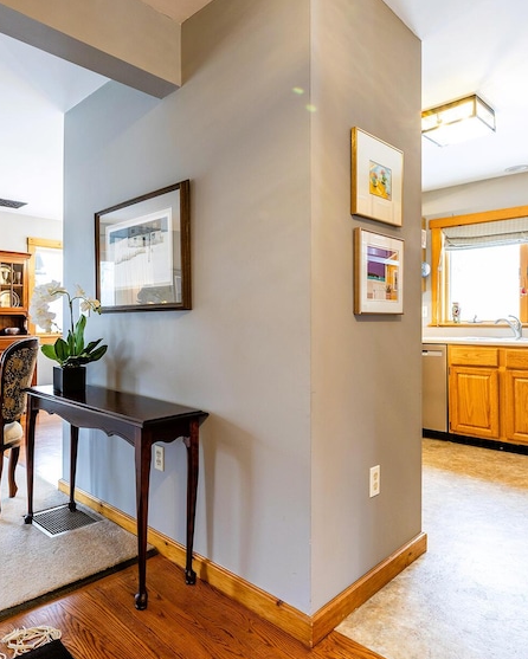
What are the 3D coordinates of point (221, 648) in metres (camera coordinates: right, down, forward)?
(-0.15, 1.07, 1.60)

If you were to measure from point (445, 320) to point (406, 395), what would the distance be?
315 cm

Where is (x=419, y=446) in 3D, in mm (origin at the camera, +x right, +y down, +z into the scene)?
(733, 556, 2342)

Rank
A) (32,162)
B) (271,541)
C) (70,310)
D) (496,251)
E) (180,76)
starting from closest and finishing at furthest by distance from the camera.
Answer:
(271,541) → (180,76) → (70,310) → (32,162) → (496,251)

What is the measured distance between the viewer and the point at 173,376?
218 centimetres

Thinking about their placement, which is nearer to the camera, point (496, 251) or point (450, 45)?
point (450, 45)

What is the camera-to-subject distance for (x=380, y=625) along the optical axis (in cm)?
179

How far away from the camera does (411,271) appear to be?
226cm

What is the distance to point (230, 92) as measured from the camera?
6.25 ft

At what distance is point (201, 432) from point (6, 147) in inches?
118

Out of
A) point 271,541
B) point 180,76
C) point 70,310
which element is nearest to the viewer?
point 271,541

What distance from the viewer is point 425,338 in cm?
473

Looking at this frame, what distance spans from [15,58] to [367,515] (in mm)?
2804

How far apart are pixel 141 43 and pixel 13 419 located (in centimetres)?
210

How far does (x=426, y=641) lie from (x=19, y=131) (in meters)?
3.77

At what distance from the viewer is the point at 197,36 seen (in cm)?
205

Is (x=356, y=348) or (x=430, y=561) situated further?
(x=430, y=561)

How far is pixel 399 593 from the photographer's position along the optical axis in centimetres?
200

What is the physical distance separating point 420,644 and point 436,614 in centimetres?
21

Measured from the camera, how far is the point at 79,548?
2.21m

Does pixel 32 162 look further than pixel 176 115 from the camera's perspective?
Yes

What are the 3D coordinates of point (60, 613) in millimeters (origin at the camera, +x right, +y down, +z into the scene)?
(-768, 1069, 1741)

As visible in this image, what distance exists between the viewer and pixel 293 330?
1.70 meters
